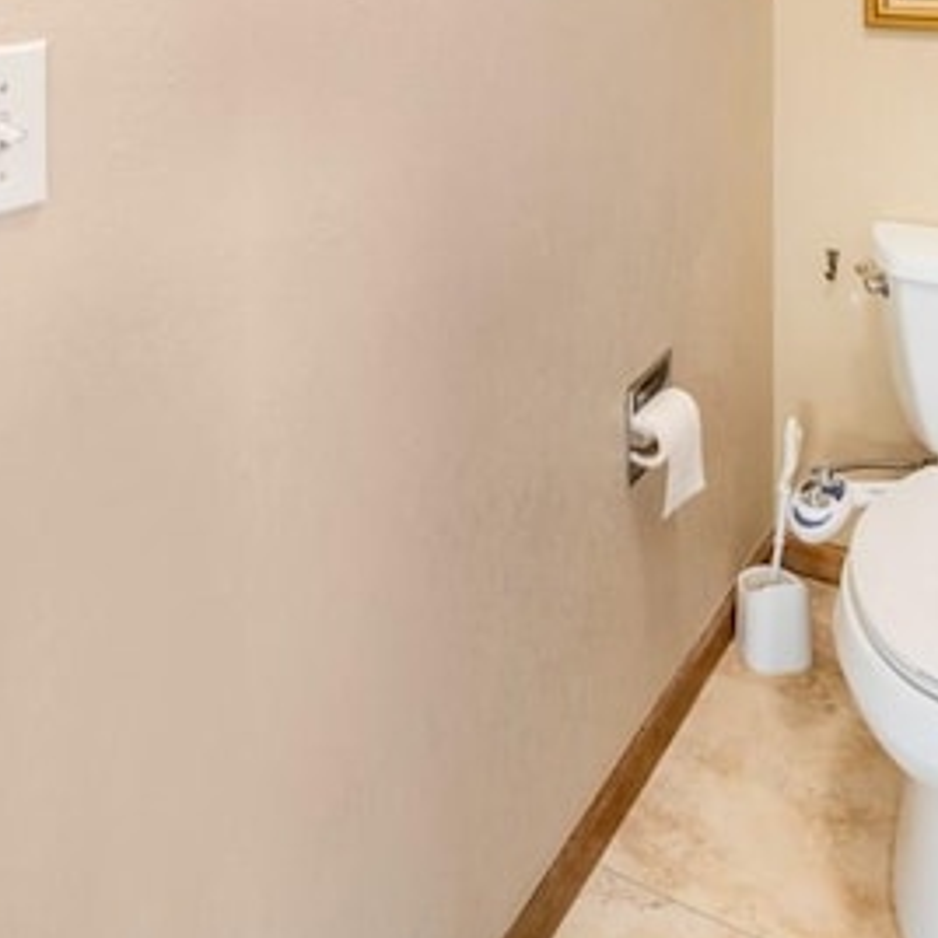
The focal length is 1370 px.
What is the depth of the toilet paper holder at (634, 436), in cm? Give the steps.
Edges: (653, 360), (631, 487)
Real size ≈ 17.5 cm
Size in pixels = √((653 - 631)² + (487 - 360)²) = 129 px
Distance from the camera = focal length × real size / size in pixels = 1370 × 17.5 / 129 = 185.9 cm
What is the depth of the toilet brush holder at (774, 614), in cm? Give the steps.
Edges: (773, 565), (773, 676)
Real size ≈ 18.5 cm
Size in pixels = 676 - 565 = 111 px
Distance from the camera = focal length × real size / size in pixels = 1370 × 18.5 / 111 = 228.3 cm
